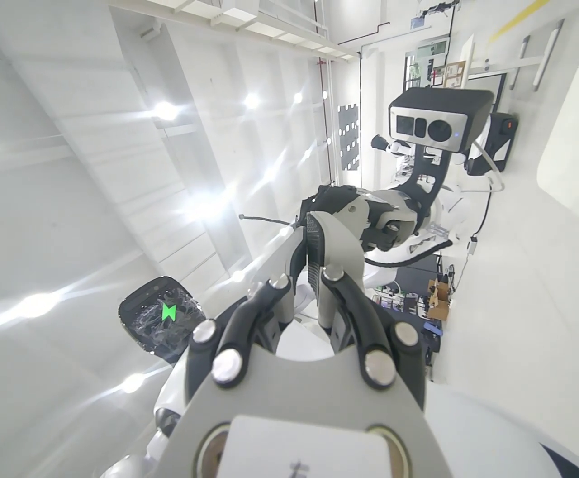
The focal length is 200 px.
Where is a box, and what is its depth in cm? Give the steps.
Pixel: (439, 304)
Edge pixels: (438, 319), (439, 282)
Size in the image = √((439 − 438)² + (319 − 282)²) = 37 px
Actual size ≈ 76.1 cm
Depth = focal length × actual size ÷ size in the image = 200 × 76.1 ÷ 37 = 411.4 cm
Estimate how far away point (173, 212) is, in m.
4.004
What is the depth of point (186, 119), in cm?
419.8
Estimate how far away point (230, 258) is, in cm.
524.6
